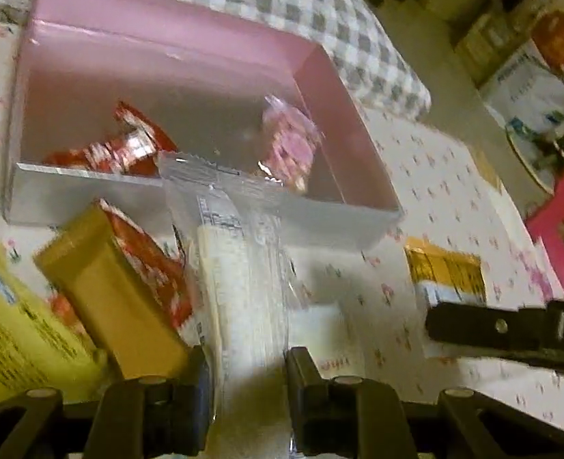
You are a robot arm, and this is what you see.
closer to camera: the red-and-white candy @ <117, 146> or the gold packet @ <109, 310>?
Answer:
The gold packet is closest.
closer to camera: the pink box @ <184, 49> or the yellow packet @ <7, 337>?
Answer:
The yellow packet is closest.
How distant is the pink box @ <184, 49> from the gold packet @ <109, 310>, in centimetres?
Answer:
Straight line: 26.3 cm.
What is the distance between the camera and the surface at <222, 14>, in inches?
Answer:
15.4 in, roughly.
